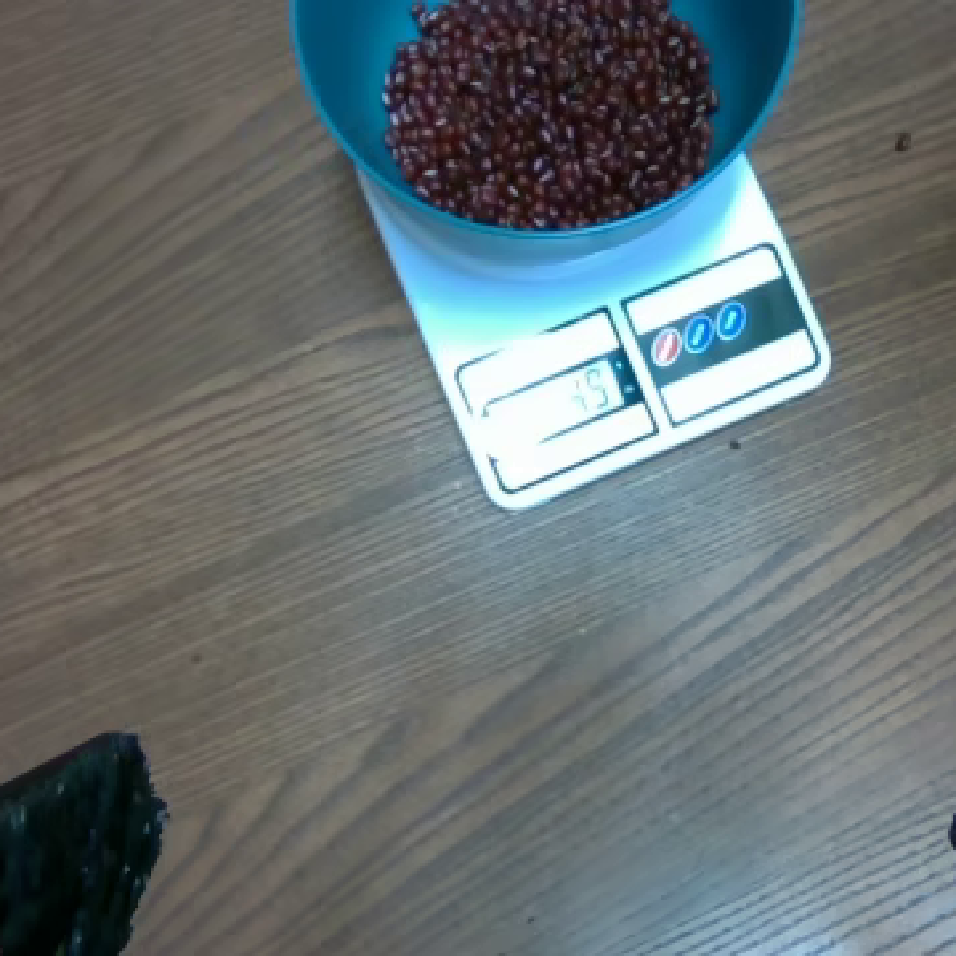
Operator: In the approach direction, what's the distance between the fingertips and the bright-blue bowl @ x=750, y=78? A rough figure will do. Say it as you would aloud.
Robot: Two hundred seventy-seven millimetres.
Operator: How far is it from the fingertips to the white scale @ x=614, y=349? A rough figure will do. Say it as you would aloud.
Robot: Two hundred seventy-two millimetres.
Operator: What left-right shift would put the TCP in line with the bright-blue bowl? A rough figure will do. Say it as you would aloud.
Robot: Sixty-three millimetres right.
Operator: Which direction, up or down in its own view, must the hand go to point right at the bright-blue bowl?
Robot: Up.
